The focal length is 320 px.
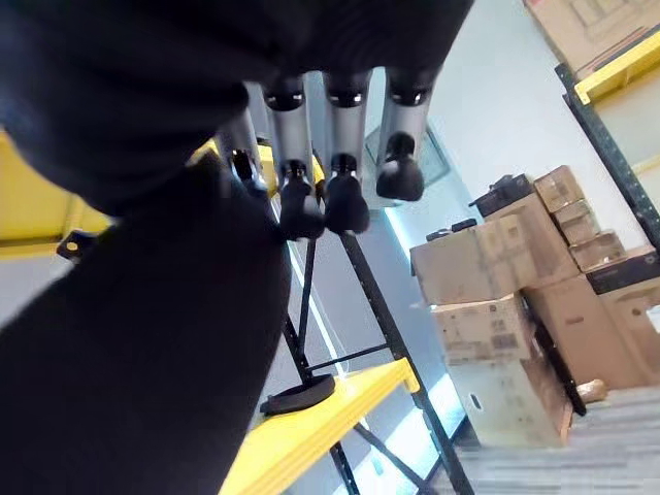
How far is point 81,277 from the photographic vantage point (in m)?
0.093

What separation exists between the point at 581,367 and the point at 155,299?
1.910 metres

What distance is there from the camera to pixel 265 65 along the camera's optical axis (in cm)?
6.2

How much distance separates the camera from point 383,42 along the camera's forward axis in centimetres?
6.3

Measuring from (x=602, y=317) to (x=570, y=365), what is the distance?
0.847 ft

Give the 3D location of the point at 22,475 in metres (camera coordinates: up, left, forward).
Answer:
(-0.048, 0.066, 0.072)

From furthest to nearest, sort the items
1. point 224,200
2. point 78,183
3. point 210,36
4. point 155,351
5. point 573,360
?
point 573,360
point 224,200
point 155,351
point 78,183
point 210,36

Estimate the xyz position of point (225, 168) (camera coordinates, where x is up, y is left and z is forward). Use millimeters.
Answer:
(37, 35, 127)

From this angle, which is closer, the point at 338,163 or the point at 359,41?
the point at 359,41

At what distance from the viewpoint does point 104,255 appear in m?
0.097

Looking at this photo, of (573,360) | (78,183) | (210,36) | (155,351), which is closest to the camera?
(210,36)

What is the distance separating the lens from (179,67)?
5.6 cm

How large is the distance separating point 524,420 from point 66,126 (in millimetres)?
1657

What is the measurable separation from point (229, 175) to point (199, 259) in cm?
3.7

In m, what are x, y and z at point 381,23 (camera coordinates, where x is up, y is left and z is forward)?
(0.044, -0.012, 0.059)

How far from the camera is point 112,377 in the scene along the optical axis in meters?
0.088

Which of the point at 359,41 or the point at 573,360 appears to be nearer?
the point at 359,41

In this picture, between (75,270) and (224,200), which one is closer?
(75,270)

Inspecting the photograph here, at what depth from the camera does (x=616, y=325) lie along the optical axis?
1.396 metres

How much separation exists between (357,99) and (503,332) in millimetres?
1465

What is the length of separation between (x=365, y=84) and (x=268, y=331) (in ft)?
0.296

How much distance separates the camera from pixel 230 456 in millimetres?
110

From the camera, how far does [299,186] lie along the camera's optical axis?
116mm
